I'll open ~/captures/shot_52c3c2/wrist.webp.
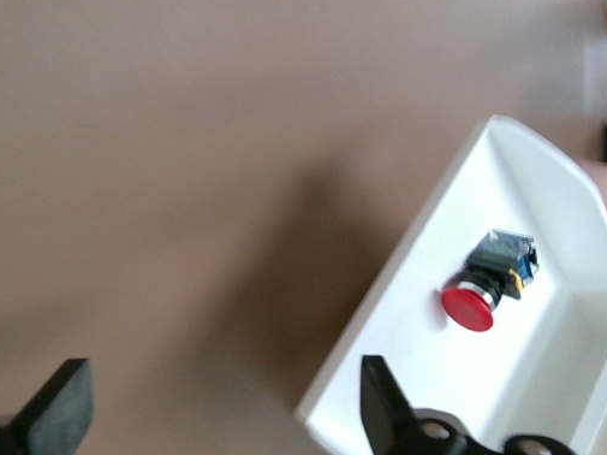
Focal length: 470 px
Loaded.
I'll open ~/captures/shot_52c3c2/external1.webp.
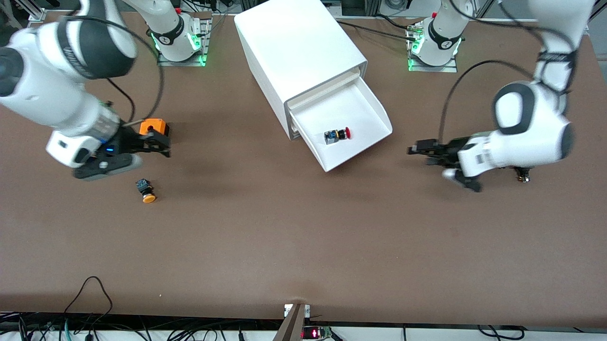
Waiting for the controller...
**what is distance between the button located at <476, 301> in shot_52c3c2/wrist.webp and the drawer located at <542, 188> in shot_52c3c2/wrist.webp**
120mm

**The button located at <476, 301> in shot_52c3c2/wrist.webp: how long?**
42mm

